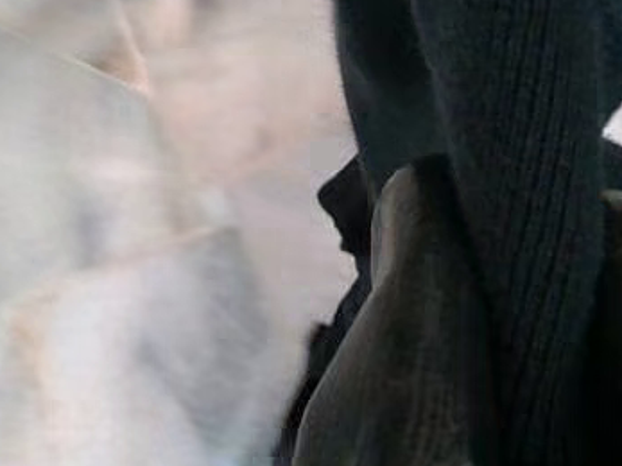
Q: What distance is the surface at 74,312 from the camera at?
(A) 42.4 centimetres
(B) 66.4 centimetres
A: (B)
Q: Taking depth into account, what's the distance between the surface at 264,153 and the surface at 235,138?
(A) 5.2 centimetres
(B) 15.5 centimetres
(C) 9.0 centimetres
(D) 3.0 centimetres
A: (D)
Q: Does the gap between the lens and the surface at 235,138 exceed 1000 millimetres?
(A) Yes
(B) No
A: (B)
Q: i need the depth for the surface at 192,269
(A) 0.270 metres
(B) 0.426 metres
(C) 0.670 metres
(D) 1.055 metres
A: (C)
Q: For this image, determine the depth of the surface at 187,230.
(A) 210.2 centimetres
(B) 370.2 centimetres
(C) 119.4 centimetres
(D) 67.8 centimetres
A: (D)
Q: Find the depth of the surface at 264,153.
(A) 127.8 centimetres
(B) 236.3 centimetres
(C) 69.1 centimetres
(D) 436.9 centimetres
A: (C)
